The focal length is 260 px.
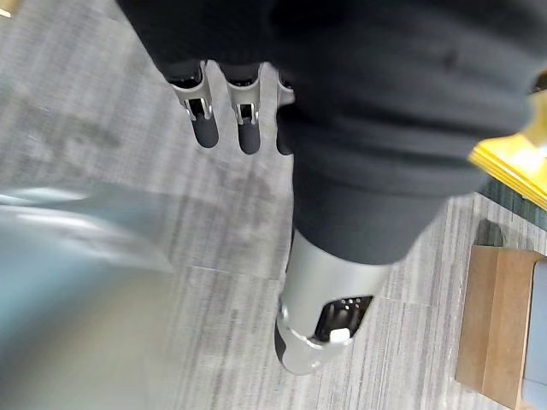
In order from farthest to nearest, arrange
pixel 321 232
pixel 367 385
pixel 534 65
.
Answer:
pixel 367 385
pixel 321 232
pixel 534 65

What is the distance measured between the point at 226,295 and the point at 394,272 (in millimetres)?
530

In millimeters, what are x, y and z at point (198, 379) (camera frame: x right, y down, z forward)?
(-164, 331, 505)

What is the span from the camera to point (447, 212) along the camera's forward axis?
93.7 centimetres

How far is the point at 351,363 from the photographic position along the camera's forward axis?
70.5 centimetres

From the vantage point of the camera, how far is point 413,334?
0.822 metres

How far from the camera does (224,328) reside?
1.750ft

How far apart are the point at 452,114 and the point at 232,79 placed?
0.115 metres

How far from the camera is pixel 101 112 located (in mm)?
470

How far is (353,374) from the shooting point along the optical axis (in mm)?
706

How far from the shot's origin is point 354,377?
70.5cm

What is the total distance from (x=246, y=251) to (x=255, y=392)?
1.005ft

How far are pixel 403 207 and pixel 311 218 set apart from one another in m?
0.024

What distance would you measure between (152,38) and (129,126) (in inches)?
19.50

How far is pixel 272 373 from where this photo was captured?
0.579 m

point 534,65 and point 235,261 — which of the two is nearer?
point 534,65

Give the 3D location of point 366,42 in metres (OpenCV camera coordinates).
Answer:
(0.015, -0.030, 0.046)

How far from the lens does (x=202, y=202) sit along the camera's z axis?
1.748ft

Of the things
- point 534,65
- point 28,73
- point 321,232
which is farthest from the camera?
point 28,73

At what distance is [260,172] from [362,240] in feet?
1.772

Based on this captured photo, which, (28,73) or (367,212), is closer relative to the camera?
(367,212)

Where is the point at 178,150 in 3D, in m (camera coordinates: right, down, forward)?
(-0.209, -0.123, 0.520)
